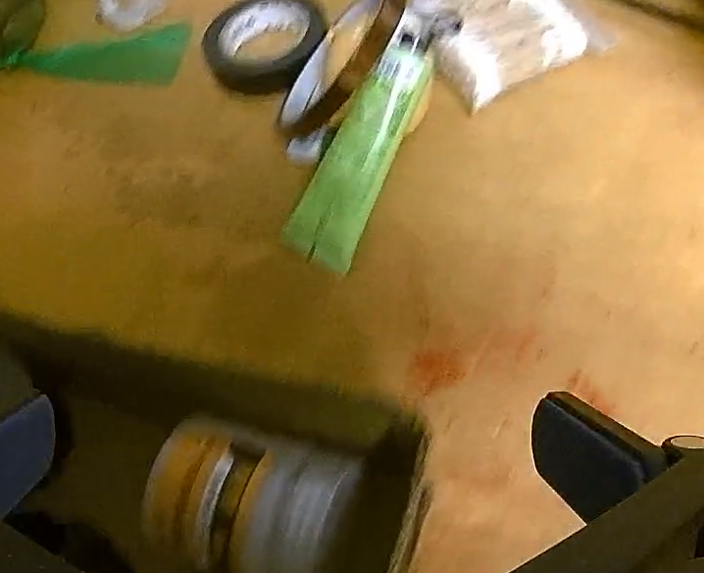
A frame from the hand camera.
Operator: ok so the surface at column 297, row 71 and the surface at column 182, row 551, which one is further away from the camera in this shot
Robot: The surface at column 297, row 71.
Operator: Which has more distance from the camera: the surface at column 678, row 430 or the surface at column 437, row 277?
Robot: The surface at column 437, row 277.
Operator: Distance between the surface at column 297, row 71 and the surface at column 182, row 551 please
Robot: Roughly 24.2 cm.
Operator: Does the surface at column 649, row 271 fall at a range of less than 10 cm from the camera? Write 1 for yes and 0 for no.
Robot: 0
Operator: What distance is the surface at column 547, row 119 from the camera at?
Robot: Roughly 34.4 cm.
